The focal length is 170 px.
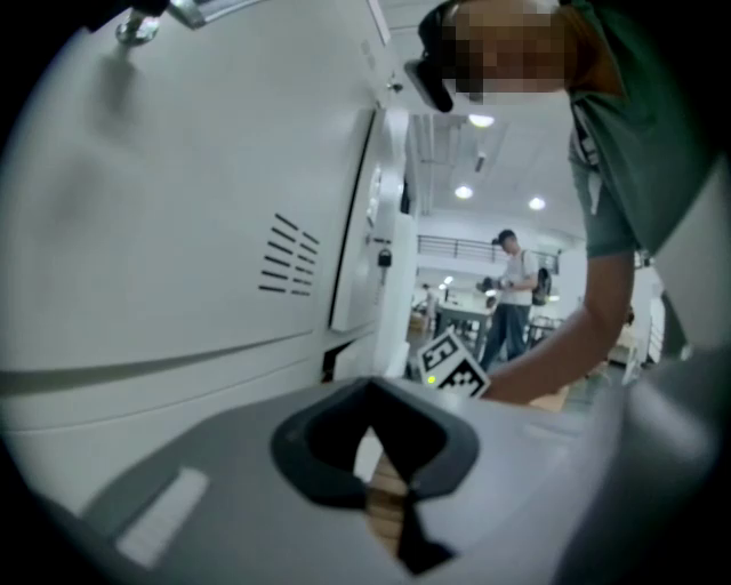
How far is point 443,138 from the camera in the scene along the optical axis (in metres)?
3.199

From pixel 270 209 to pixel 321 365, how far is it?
0.636ft

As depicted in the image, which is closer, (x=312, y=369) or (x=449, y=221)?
(x=312, y=369)

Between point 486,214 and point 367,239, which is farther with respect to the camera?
point 486,214

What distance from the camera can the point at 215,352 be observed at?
84 millimetres

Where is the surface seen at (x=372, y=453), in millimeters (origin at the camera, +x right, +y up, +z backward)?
(12, -429, -361)

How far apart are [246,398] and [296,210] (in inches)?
6.30

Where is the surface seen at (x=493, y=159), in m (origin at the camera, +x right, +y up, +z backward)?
(3.351, 3.571, -3.298)

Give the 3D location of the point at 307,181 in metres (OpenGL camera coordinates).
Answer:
(-0.056, 0.103, -0.137)

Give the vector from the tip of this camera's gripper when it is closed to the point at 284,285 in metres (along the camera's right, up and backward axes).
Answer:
(-0.078, 0.060, -0.027)

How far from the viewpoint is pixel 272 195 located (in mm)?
106

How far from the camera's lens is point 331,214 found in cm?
18.7

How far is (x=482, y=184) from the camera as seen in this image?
4393 mm

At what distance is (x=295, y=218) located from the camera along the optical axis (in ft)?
0.439

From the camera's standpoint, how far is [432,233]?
6117mm

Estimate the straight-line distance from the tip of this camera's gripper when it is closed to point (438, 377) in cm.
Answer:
9.4

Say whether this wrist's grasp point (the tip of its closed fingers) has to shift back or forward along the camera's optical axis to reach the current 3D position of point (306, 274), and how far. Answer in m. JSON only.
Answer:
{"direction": "forward", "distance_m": 0.053}

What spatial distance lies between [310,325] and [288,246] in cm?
8.8

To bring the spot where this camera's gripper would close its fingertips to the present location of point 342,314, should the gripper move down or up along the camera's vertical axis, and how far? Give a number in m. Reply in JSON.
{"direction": "up", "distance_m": 0.024}

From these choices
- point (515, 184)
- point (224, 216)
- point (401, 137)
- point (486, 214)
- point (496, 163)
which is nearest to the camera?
point (224, 216)

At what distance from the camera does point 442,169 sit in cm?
424.5

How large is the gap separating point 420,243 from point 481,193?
282.1 centimetres

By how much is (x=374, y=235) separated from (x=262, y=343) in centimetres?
24.1

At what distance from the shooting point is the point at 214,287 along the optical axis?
79 mm

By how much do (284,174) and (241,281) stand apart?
88mm

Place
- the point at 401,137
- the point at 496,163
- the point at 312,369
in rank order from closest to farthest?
the point at 312,369 → the point at 401,137 → the point at 496,163

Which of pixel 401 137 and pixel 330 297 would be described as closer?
pixel 330 297
